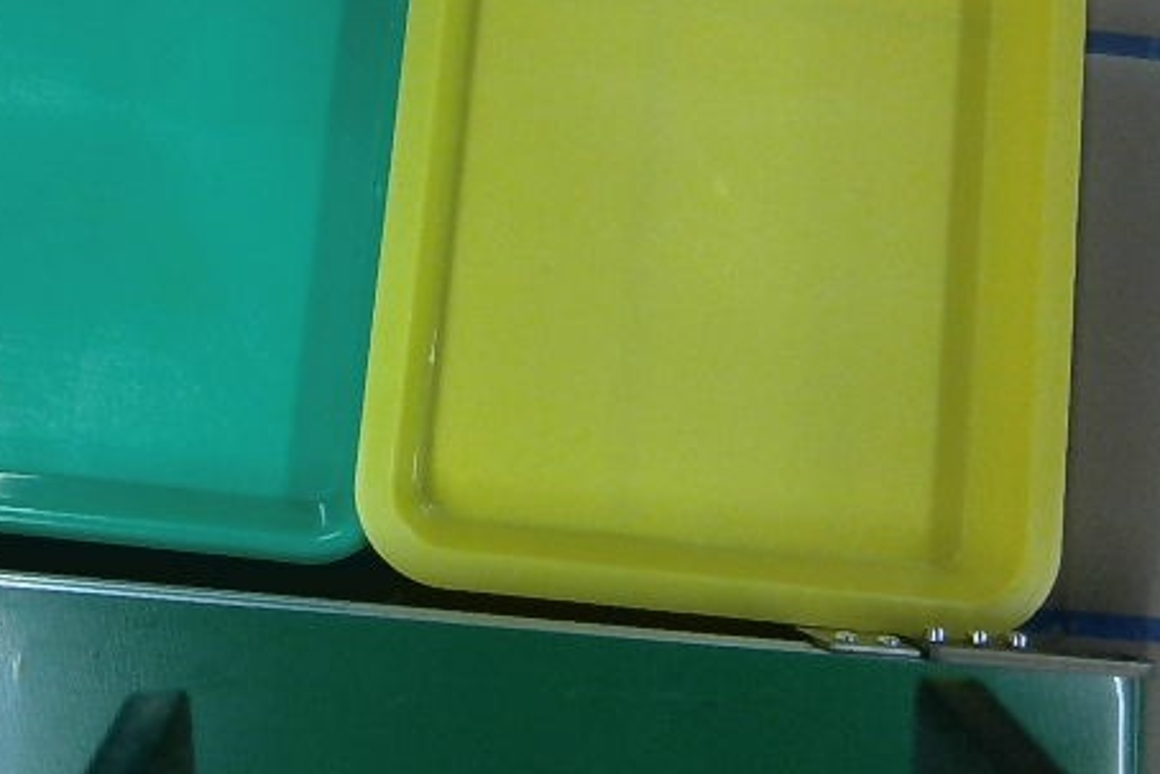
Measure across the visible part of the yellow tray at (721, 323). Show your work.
Actual size ≈ 25.7 cm
Opposite edges: (397, 152), (1074, 221)
Size in pixels = sqrt((1074 - 397)^2 + (221 - 152)^2) = 681 px
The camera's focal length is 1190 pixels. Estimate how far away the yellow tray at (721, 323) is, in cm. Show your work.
Distance from the camera = focal length * actual size / size in pixels = 1190 * 25.7 / 681 = 44.9 cm
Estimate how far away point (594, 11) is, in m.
0.483
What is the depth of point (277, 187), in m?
0.471
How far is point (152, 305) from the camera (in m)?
0.464
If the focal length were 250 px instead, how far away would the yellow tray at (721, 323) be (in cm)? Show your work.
Distance from the camera = focal length * actual size / size in pixels = 250 * 25.7 / 681 = 9.4 cm
